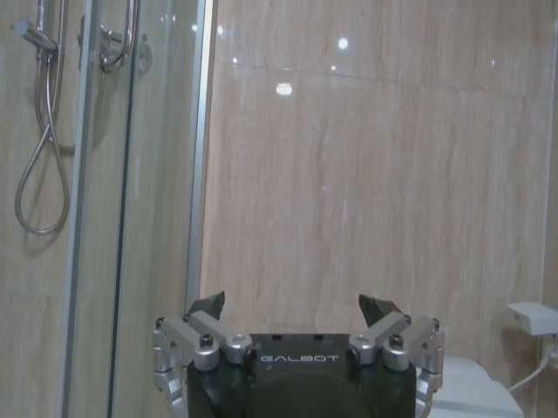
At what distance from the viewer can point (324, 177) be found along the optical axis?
87.5 centimetres

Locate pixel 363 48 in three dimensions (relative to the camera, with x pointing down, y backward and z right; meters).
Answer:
(-0.389, -0.888, 0.264)

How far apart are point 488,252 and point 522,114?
13.43 inches

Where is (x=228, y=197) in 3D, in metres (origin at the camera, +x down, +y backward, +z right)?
(-0.034, -0.867, -0.156)

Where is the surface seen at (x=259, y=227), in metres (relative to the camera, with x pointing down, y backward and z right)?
(0.036, -0.861, -0.062)

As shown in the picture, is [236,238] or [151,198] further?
[236,238]

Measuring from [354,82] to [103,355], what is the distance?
0.831m

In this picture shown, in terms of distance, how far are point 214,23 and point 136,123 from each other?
0.501 metres

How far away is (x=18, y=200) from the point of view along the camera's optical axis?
32.72 inches

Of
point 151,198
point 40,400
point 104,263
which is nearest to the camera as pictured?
point 104,263

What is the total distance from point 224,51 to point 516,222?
99.5cm

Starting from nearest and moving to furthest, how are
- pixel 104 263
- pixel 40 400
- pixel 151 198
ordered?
pixel 104 263
pixel 151 198
pixel 40 400

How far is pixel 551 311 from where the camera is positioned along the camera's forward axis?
0.732 m

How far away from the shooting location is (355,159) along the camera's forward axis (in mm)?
878

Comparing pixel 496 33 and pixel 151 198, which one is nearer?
pixel 151 198

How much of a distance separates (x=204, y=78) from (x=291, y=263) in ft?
1.622

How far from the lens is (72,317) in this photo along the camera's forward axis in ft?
1.287

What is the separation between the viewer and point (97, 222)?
0.424 m

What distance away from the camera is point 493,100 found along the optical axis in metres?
0.873

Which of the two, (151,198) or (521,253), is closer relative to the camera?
(151,198)

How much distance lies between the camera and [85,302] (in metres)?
0.413

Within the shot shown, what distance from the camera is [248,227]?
860mm

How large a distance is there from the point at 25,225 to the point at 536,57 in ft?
5.244
